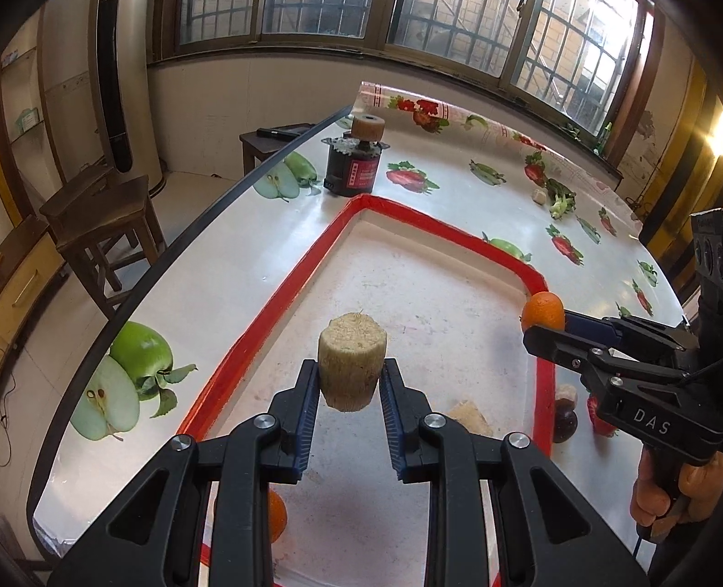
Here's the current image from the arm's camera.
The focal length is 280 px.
- Tell me whether the red-rimmed tray at <289, 292> is closer to the camera than the tan sugarcane chunk at <352, 360>.
- No
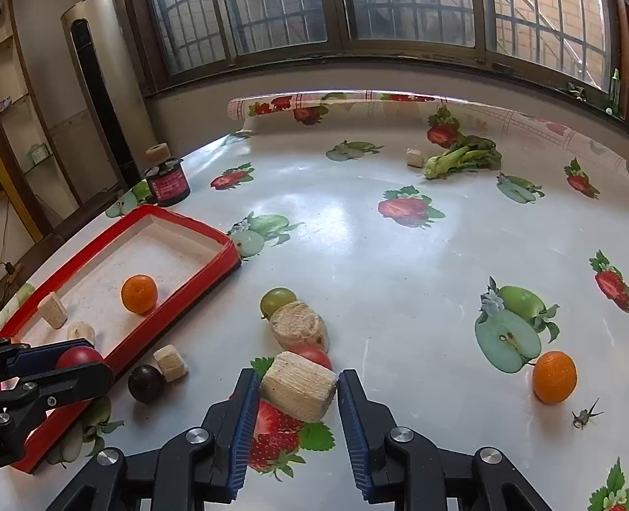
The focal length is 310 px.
- Tell me whether point <525, 117> is closer to the camera than the dark plum at <146, 383>.
- No
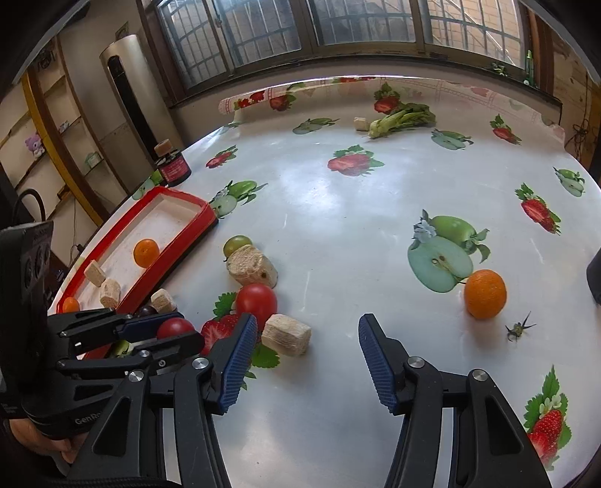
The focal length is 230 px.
- Tell me whether point <423, 259> is closer to the camera than the leafy vegetable at <402, 119>.
- Yes
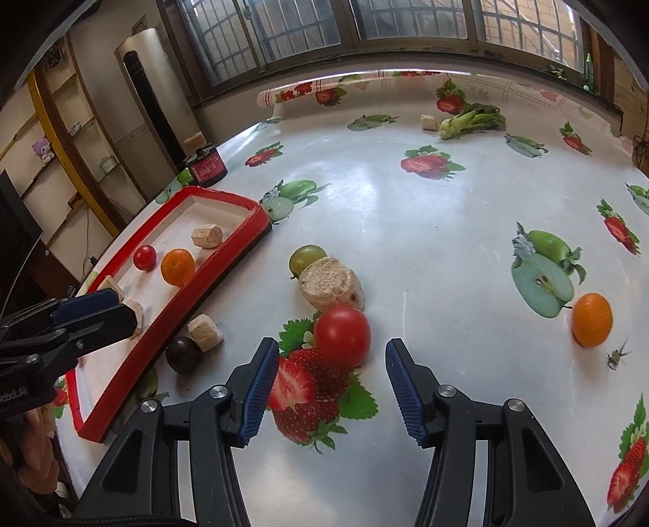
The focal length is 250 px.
- Tell me whether point <475, 234> is closer to the camera than the tomato at <343, 336>.
- No
